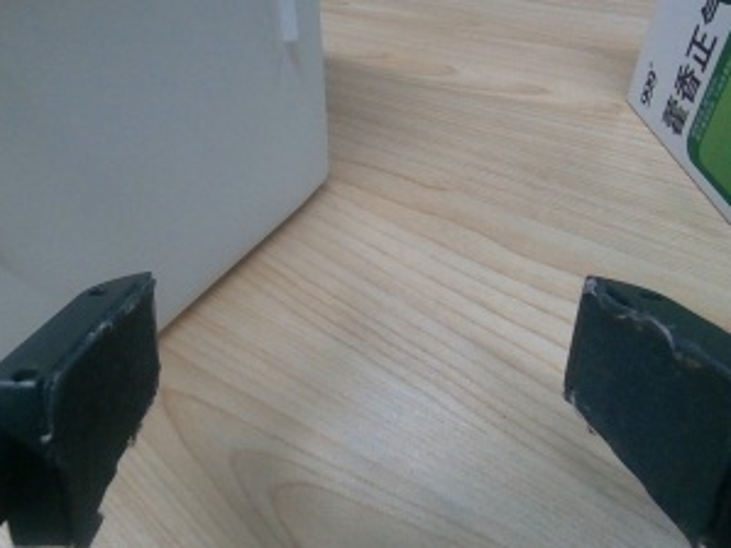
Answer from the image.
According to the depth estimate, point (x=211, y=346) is 6.4 inches from the camera.
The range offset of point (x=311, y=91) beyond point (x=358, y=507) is 2.0 inches.
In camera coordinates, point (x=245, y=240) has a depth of 7.1 inches.
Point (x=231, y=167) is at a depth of 6.3 inches.
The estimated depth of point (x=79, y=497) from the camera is 2.6 inches.
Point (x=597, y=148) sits 9.2 inches from the camera.
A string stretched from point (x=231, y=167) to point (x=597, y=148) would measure 6.2 inches.
